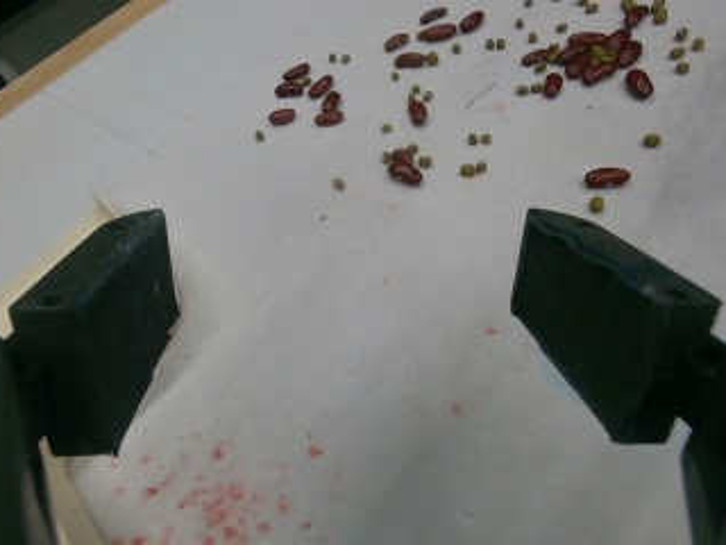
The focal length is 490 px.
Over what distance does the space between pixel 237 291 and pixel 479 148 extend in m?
0.119

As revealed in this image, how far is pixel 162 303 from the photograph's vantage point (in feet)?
0.329

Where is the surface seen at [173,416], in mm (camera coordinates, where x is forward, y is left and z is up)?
(168, 67, -51)

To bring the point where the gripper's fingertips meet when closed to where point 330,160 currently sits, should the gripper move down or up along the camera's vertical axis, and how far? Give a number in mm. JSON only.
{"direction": "up", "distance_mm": 48}

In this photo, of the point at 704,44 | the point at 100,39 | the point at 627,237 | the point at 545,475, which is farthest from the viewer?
the point at 100,39

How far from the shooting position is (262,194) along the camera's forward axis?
22.6cm

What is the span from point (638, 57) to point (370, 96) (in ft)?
0.397

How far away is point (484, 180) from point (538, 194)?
2.2 cm

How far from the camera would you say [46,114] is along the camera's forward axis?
1.027 feet

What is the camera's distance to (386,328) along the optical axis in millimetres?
174

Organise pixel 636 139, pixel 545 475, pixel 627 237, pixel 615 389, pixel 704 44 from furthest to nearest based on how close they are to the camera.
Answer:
pixel 704 44 > pixel 636 139 > pixel 627 237 > pixel 545 475 > pixel 615 389

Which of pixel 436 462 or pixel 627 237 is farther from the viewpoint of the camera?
pixel 627 237

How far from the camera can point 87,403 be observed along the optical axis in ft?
0.240

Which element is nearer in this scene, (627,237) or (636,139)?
(627,237)

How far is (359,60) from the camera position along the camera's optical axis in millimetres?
274

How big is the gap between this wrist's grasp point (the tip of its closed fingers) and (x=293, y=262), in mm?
94

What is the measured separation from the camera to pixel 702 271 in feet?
0.545

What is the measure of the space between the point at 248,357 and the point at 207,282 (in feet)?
0.140

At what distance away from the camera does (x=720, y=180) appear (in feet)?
0.606

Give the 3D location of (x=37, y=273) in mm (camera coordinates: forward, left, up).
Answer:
(218, 153, -1)

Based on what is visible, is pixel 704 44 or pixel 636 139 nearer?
pixel 636 139

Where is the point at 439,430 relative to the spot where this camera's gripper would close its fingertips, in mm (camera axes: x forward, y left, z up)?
(43, -27, -52)

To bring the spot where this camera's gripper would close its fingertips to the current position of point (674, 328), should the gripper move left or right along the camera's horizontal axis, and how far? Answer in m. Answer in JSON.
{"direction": "right", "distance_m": 0.051}

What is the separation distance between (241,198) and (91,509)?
138 millimetres

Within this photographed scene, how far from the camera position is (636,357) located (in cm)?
8.1

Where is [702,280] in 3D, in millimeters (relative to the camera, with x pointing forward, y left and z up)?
(164, -106, -3)

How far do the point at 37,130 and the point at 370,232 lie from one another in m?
0.251
